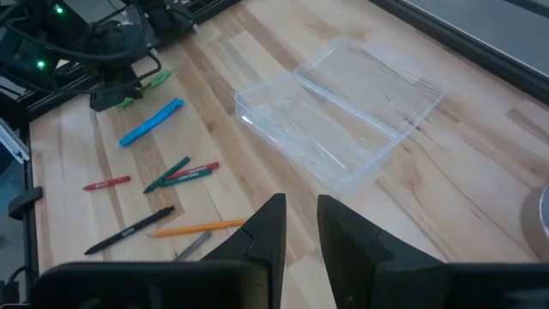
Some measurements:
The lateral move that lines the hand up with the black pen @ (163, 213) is seven inches left.
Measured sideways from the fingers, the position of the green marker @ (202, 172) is five inches left.
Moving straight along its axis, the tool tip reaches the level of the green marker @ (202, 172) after twelve inches.
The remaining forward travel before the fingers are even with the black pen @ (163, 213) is ten inches.
